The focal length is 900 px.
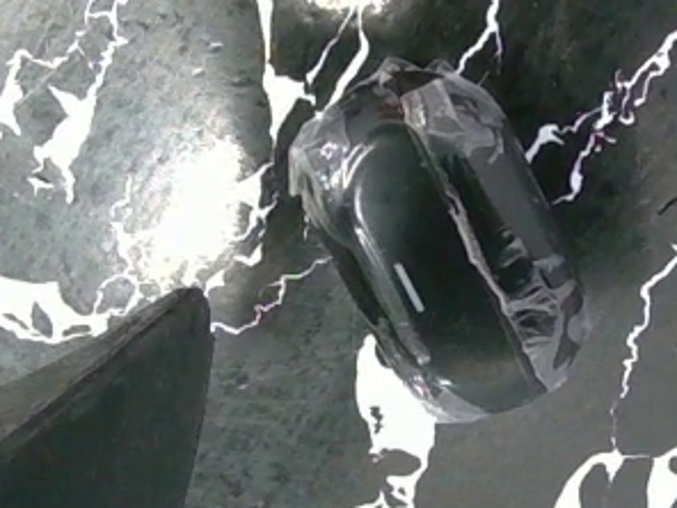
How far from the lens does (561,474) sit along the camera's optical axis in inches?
7.69

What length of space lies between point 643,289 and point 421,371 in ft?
0.168

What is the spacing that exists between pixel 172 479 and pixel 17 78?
8.8 cm

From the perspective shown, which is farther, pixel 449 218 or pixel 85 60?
pixel 85 60

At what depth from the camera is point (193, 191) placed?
0.181m

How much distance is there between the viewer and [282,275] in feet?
0.609

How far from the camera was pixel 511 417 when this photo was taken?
19.2 cm

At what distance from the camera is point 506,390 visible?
0.537 feet

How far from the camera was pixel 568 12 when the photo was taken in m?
0.161

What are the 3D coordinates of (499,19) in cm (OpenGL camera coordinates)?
(3.0, 4.4, -16.3)

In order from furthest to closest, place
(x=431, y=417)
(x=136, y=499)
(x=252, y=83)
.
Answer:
(x=431, y=417), (x=252, y=83), (x=136, y=499)

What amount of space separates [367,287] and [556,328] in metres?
0.035

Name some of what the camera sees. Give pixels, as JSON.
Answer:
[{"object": "black film-wrapped case", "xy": [440, 239]}]

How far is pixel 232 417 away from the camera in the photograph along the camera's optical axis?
198 mm

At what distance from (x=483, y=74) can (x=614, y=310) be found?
5.6 centimetres

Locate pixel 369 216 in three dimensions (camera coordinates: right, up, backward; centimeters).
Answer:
(0.6, 0.7, -15.4)

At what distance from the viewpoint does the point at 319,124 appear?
0.159 meters

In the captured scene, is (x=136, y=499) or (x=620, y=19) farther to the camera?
(x=620, y=19)
